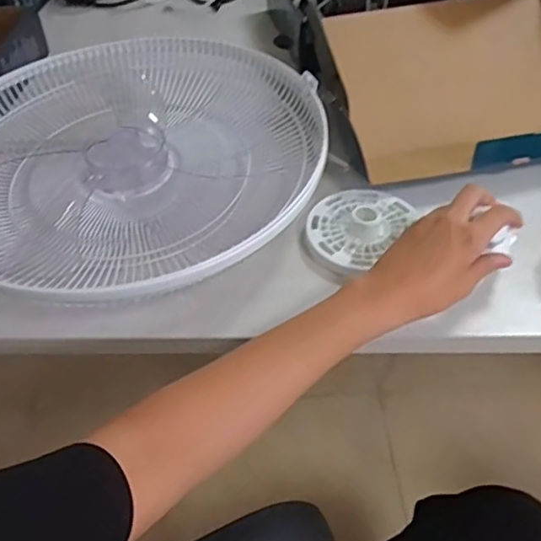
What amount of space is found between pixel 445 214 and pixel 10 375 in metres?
1.33

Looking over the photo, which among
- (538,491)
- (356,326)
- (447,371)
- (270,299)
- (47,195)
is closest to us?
(356,326)

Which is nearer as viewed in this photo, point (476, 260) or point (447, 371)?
point (476, 260)

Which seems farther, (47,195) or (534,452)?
(534,452)

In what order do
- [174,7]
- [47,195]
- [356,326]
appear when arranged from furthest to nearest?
[174,7]
[47,195]
[356,326]

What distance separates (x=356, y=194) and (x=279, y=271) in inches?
5.13

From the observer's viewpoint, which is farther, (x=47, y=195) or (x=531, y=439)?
(x=531, y=439)

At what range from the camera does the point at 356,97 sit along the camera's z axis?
690mm

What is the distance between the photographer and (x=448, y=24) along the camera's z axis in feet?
2.62

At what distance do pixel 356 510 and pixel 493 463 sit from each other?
35.9cm

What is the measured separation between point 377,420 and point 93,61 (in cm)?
99.5

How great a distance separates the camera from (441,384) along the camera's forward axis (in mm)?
1376

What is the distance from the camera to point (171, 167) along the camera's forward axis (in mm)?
650

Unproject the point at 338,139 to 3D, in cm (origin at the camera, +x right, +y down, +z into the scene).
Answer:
(8.0, -15.9, 69.8)

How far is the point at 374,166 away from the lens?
2.201ft

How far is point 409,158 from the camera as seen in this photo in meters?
0.70

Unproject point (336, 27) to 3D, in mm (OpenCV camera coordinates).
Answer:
(82, -308, 727)

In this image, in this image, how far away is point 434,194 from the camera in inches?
25.42

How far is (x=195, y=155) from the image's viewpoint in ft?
2.17

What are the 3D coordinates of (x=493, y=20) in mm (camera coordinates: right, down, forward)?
(306, -346, 811)

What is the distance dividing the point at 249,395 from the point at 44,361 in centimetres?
121.5

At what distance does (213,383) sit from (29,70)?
0.55 m

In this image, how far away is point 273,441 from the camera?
1.17 m
